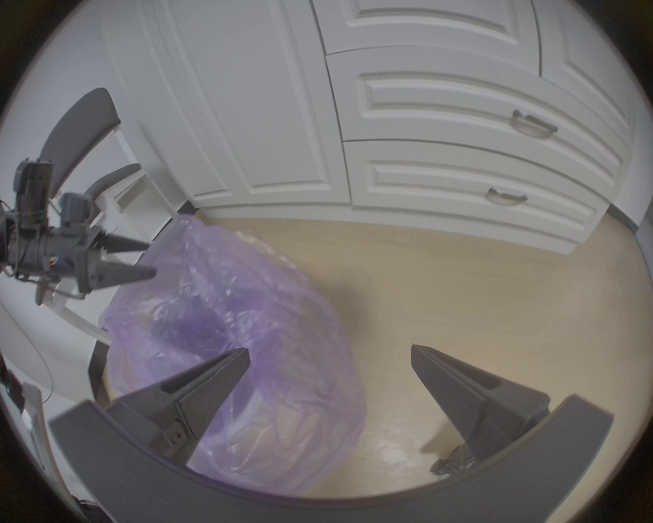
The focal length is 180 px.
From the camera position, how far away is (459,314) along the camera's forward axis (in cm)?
32.7

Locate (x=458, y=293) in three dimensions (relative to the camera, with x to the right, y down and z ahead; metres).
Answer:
(0.313, 0.075, 0.354)

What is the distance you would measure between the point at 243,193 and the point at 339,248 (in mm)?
406

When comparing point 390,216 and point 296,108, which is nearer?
point 296,108

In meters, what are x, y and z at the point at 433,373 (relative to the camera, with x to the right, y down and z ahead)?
(0.049, 0.051, 0.065)

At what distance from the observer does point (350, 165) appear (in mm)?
390

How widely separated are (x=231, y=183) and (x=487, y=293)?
84.1 centimetres

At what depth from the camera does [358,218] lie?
0.540 metres

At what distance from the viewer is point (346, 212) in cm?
53.5

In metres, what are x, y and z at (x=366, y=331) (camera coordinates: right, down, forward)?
(0.087, 0.150, 0.360)

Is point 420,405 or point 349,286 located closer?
point 420,405

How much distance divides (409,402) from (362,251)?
37.6 centimetres

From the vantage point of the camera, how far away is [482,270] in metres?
0.366

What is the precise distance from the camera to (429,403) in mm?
244

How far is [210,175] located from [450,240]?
83.3cm

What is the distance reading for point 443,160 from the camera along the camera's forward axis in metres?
0.299

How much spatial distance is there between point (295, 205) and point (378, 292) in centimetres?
38.7

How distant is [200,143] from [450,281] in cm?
83.4

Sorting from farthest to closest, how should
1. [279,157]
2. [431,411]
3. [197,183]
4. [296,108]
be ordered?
[197,183] > [279,157] > [296,108] > [431,411]

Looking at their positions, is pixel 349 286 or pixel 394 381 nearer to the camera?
pixel 394 381

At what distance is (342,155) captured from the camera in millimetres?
374

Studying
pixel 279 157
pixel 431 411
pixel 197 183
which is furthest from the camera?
pixel 197 183

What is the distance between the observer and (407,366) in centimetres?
29.8
